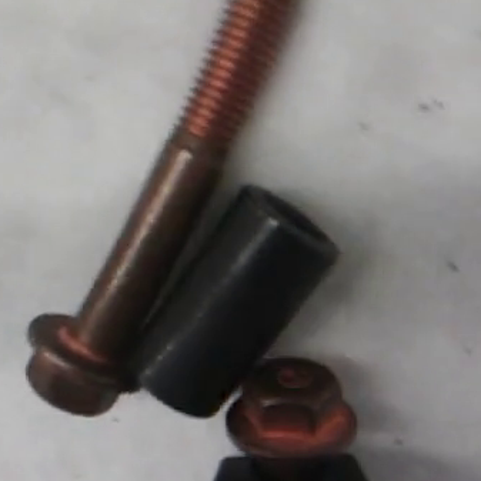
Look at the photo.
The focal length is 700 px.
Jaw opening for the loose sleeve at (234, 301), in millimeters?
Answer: 17
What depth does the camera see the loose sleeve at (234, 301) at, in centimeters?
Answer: 10.1
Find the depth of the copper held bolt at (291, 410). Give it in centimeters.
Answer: 10.4
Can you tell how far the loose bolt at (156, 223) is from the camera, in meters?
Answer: 0.105
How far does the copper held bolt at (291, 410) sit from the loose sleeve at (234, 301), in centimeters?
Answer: 1.8
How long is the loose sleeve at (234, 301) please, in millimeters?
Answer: 35
